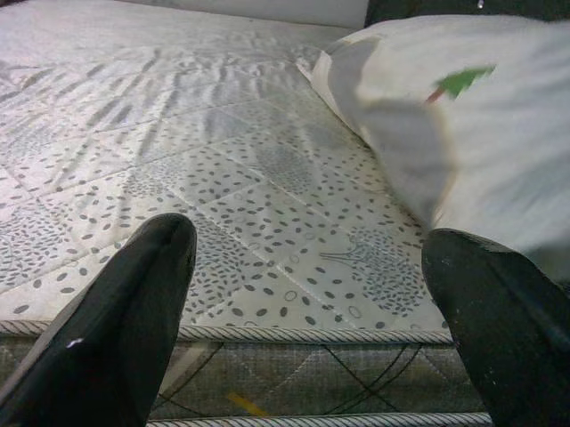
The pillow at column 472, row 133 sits 0.303 metres from the camera.
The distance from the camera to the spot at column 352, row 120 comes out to 0.536 metres.
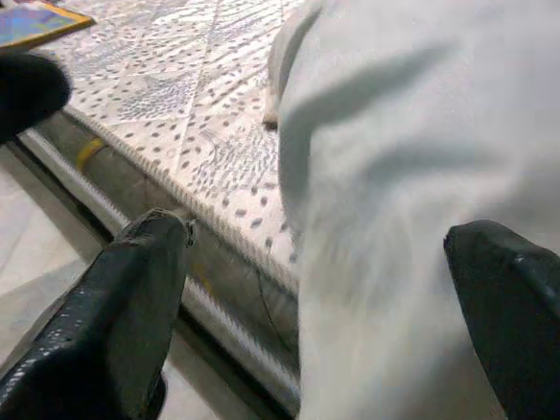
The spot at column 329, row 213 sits 0.148 metres from the camera.
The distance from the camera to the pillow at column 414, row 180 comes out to 0.113 metres.
